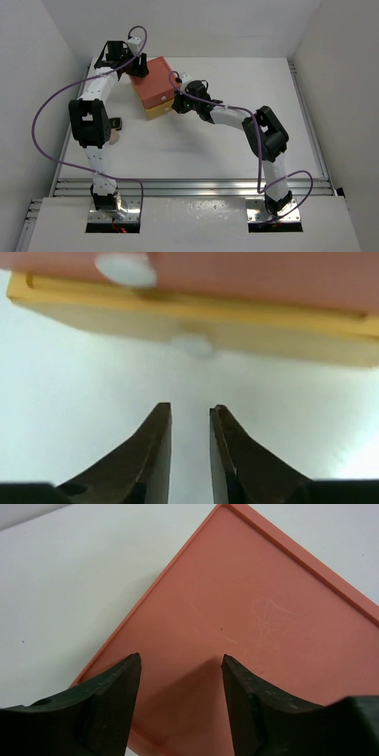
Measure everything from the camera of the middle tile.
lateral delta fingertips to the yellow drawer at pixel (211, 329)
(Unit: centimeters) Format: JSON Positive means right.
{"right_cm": 1.0}
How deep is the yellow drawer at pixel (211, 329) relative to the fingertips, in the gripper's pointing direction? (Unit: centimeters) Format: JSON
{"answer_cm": 5.4}
